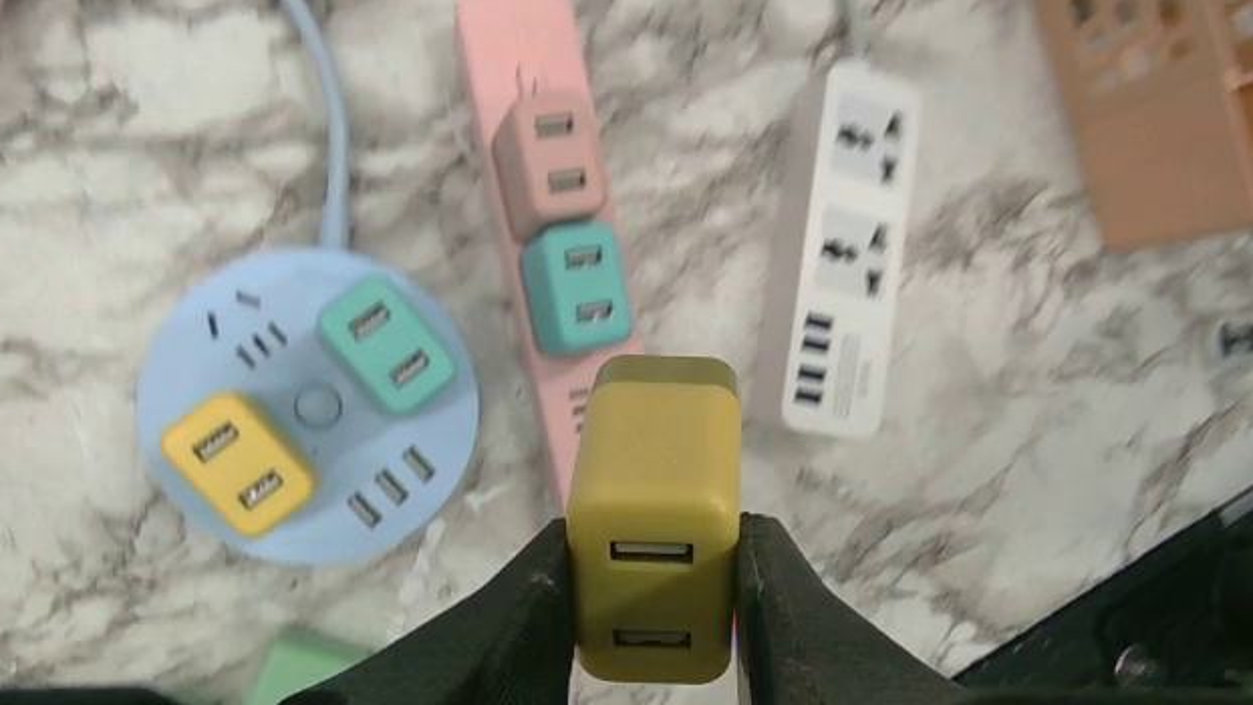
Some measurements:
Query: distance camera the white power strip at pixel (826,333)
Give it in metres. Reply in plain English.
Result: Along the camera's viewing axis, the white power strip at pixel (826,333) is 0.367 m out.
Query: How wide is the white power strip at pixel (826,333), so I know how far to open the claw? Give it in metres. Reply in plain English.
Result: The physical width of the white power strip at pixel (826,333) comes out to 0.056 m.
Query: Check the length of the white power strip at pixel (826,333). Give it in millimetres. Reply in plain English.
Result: In real life, the white power strip at pixel (826,333) is about 158 mm long.
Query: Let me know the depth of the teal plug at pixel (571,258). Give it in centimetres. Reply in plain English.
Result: The range from the camera to the teal plug at pixel (571,258) is 28.5 cm.
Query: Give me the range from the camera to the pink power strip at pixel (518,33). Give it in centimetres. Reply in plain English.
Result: The pink power strip at pixel (518,33) has a depth from the camera of 32.1 cm.
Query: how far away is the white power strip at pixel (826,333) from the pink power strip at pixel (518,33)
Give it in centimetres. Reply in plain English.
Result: Going straight from the pink power strip at pixel (518,33) to the white power strip at pixel (826,333) covers 16.7 cm.
